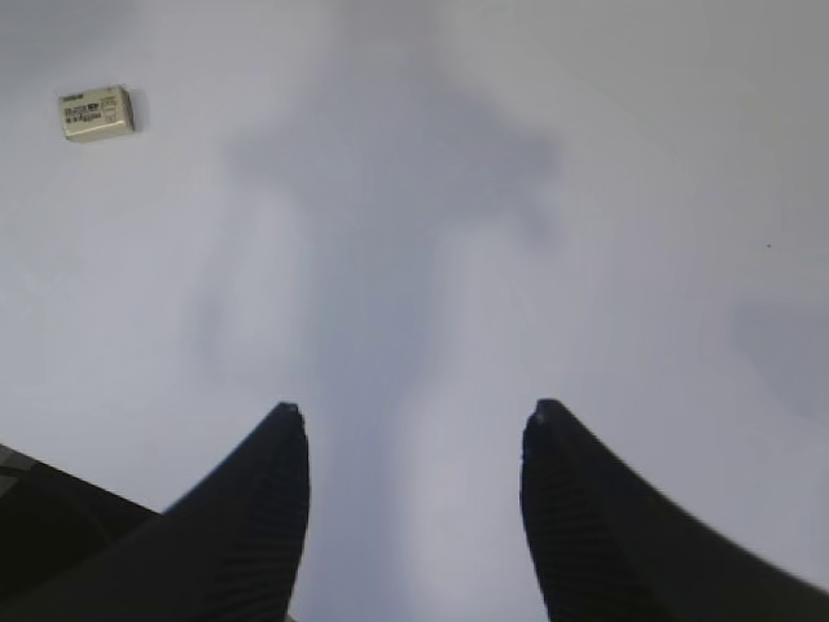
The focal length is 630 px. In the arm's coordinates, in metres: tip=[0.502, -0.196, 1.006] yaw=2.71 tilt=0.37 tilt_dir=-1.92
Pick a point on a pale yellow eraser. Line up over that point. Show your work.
Pale yellow eraser: pixel (99, 113)
Spot straight below the gripper: (415, 310)
Offset right in the image ~ -0.161 m
Offset up in the image ~ 0.102 m
Image right, in the arm's axes = (cos(yaw), sin(yaw)) = (cos(2.71), sin(2.71)) = (-0.908, 0.418)
Image up, in the arm's axes = (-sin(yaw), cos(yaw)) = (-0.418, -0.908)
Move = offset right * image right + offset up * image up = -0.161 * (-0.908, 0.418) + 0.102 * (-0.418, -0.908) = (0.104, -0.160) m
New position = tip + move = (0.502, -0.196) + (0.104, -0.160) = (0.606, -0.356) m
Length of the move = sqrt(0.104**2 + (-0.160)**2) = 0.191 m
Lined up before moving (within 0.02 m)? 0.191 >= 0.02, so no
